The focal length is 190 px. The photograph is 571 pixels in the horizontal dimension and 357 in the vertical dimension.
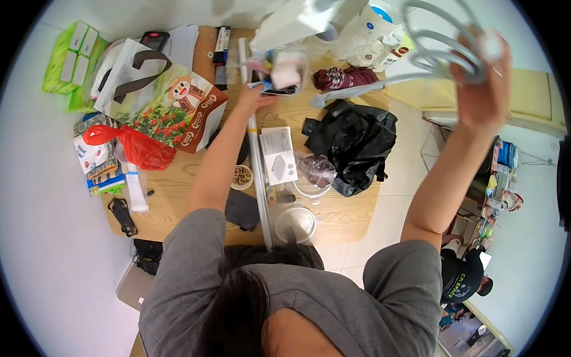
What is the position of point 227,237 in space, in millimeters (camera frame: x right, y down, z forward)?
(-204, 208, 625)

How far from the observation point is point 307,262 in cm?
52.9

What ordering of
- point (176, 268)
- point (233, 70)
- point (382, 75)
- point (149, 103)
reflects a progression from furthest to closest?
1. point (382, 75)
2. point (233, 70)
3. point (149, 103)
4. point (176, 268)

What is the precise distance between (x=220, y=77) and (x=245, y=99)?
0.21 meters

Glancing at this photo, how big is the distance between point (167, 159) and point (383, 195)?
1.87 metres

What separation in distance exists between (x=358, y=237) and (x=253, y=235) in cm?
46.3

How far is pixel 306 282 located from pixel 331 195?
0.44 m

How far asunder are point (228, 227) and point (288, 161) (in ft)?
1.03

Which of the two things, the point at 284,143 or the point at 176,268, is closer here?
the point at 176,268

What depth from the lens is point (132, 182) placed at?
535 mm

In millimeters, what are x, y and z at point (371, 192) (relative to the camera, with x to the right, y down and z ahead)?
(335, 51, 689)

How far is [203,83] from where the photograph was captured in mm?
374

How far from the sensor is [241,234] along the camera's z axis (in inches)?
25.31

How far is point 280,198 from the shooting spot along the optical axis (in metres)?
0.63

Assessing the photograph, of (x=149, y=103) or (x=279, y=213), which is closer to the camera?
(x=149, y=103)

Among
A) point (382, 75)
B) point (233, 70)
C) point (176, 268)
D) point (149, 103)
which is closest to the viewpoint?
point (176, 268)

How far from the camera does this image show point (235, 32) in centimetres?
46.9

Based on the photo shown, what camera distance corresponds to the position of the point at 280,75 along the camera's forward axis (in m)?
0.45

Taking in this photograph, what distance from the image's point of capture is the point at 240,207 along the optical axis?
25.27 inches

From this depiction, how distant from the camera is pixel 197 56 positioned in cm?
46.1

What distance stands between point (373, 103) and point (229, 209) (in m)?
0.67

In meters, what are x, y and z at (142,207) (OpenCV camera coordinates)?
(-0.531, 0.102, 0.555)
